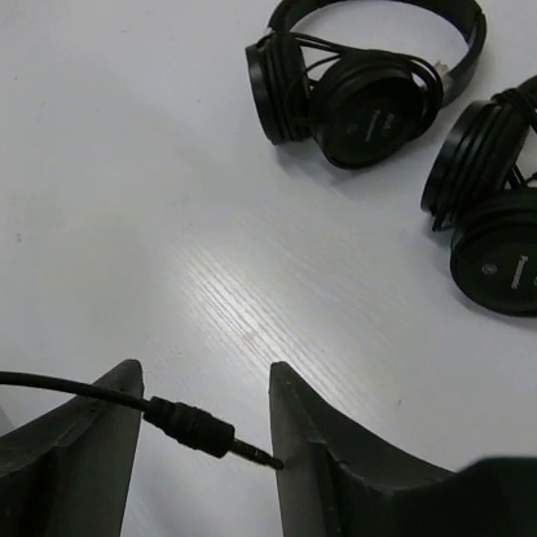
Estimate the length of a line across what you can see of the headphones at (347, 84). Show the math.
True span ≈ 14.3 cm
Endpoints: (251, 84), (467, 84)
Apparent span = 467 − 251 = 216 px
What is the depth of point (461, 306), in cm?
29.5
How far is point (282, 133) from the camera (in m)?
0.334
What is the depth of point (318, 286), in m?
0.322
